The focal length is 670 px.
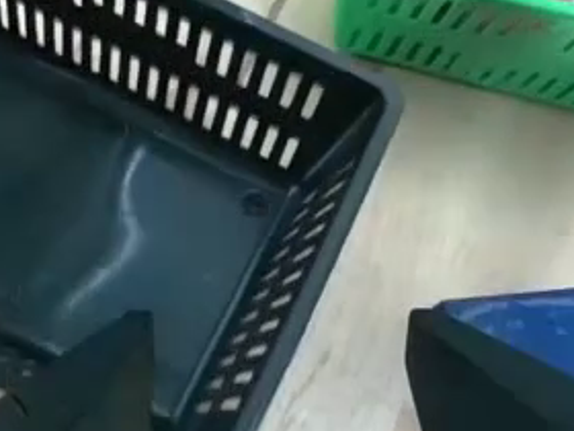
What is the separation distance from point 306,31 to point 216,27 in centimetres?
7.2

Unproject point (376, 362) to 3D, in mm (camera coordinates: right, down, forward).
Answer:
(26, 44, 201)

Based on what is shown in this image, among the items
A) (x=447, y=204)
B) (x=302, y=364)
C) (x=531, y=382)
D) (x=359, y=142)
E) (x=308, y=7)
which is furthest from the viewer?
(x=308, y=7)

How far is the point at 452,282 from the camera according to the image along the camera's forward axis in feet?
0.710

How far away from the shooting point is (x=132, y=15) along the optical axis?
0.186m

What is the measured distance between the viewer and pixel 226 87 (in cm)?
19.3

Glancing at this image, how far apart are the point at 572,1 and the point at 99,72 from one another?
0.145m

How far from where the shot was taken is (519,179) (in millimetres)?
237

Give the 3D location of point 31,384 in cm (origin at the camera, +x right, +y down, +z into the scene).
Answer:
(-2.9, 1.9, 7.4)

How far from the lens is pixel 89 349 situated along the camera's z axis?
86 mm

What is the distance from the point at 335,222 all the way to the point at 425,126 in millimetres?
92

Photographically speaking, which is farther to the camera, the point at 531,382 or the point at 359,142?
the point at 359,142

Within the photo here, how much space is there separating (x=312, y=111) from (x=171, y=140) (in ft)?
0.162

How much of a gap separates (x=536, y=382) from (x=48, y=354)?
0.459 ft

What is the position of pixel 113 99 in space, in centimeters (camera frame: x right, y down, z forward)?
(-5.7, -3.8, 21.3)

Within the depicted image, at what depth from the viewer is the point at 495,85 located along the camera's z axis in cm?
24.4

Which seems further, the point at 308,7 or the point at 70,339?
the point at 308,7

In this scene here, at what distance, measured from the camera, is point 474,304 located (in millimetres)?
198

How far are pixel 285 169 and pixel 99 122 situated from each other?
6.2cm

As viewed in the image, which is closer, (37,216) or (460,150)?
(37,216)

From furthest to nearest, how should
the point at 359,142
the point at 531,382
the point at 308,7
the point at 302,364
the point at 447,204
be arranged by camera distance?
the point at 308,7 → the point at 447,204 → the point at 302,364 → the point at 359,142 → the point at 531,382

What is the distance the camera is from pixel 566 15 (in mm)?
197

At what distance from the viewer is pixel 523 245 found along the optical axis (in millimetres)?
227
